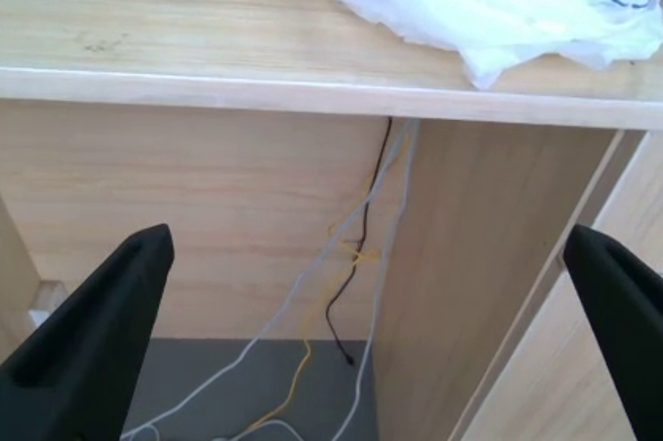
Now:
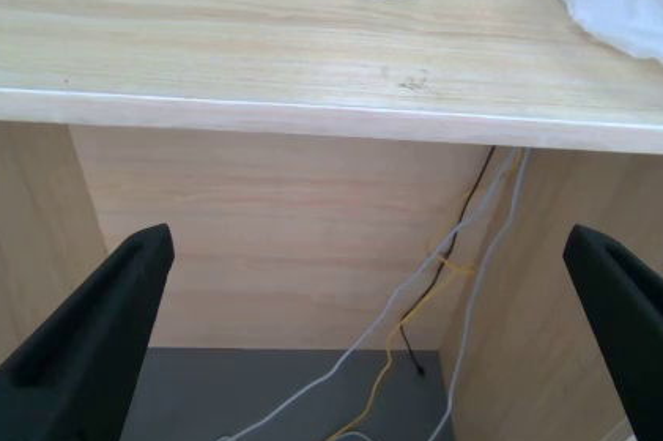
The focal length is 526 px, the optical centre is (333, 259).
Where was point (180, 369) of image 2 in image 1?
hidden
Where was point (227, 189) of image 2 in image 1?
[130, 176]
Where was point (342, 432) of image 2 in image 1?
[264, 420]
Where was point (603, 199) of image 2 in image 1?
[463, 179]
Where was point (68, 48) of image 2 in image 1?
out of view
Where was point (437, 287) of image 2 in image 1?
[356, 275]
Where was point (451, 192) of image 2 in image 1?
[354, 179]
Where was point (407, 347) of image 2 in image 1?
[334, 337]
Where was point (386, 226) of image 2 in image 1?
[295, 212]
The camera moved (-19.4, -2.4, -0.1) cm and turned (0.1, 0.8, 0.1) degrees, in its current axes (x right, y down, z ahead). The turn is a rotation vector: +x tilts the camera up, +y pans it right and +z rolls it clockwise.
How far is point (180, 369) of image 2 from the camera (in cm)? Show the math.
Match in image 1: hidden, so can't triangulate
Estimated depth ≈ 125.9 cm
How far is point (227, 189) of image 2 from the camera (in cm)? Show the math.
Match in image 1: (130, 176)
Lens distortion: small
Corrected for the turn = (130, 176) rotated by (-0.1, -0.8, -0.1) degrees = (121, 177)
Disparity in x = 121 - 227 = -106 px
Pixels from centre = 121 - 333 = -212 px
Depth = (focal length · move right - pixels from centre · move ahead) / disparity = (526 · (-19.4) - (-212) · (-0.1)) / (-106) = (-10204.4 - 21.2) / (-106) = -10225.6 / (-106) = 96.5 cm
